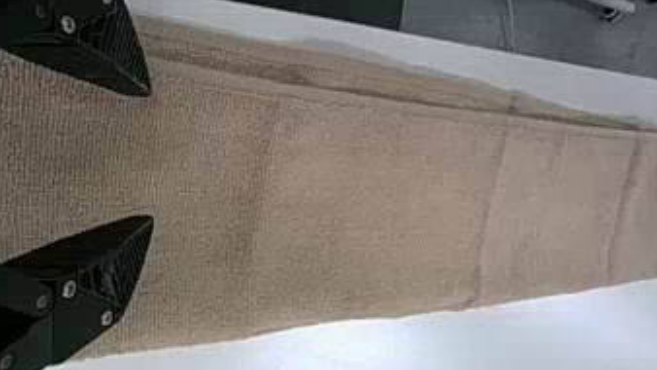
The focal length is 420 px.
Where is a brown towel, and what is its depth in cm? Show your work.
Location: (360, 189)
Endpoints: (313, 53), (346, 318)
Size in the image = √((346 − 313)² + (318 − 53)²) = 267 px
Real size ≈ 18.1 cm
Distance = focal length × real size / size in the image = 420 × 18.1 / 267 = 28.5 cm
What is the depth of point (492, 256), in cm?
35.4
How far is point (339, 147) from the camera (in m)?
0.268
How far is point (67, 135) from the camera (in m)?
0.201
